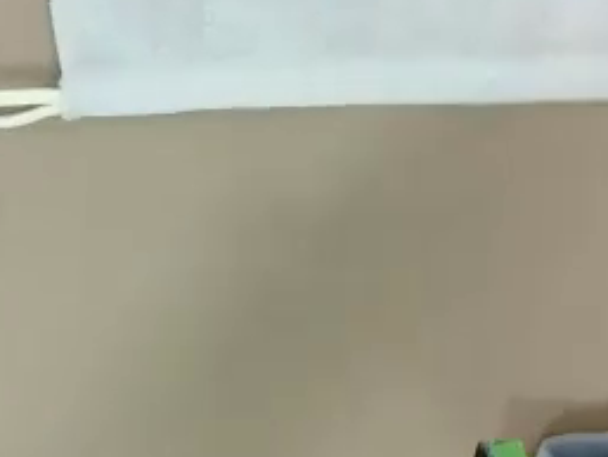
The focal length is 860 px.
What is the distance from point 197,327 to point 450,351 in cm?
11.4

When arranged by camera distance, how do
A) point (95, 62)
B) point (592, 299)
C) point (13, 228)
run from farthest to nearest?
point (592, 299), point (13, 228), point (95, 62)

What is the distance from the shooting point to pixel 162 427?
15.32 inches

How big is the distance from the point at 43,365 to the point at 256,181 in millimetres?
130

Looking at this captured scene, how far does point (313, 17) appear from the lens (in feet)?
1.009

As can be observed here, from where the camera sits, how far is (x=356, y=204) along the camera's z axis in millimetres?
344

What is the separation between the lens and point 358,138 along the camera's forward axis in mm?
331

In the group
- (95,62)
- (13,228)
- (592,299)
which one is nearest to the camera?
(95,62)

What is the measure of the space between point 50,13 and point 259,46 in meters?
0.077

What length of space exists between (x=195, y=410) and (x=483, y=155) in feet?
0.564

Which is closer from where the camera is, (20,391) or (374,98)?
(374,98)

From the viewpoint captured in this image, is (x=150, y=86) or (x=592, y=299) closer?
(x=150, y=86)

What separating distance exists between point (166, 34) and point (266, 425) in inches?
7.37

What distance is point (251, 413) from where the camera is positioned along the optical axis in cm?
38.9

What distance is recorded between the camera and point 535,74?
32.4 centimetres

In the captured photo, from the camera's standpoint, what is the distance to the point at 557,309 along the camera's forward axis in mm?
375

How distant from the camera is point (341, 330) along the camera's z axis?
37.1 cm

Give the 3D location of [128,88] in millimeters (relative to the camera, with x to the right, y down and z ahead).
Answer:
(-65, -52, 313)

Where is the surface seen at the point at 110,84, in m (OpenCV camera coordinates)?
(-0.072, -0.054, 0.312)

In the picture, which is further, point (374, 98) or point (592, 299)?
point (592, 299)

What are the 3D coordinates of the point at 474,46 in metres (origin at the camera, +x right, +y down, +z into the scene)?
(0.065, -0.068, 0.316)

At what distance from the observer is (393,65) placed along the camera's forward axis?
1.043 feet

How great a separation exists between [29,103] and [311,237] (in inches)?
4.88
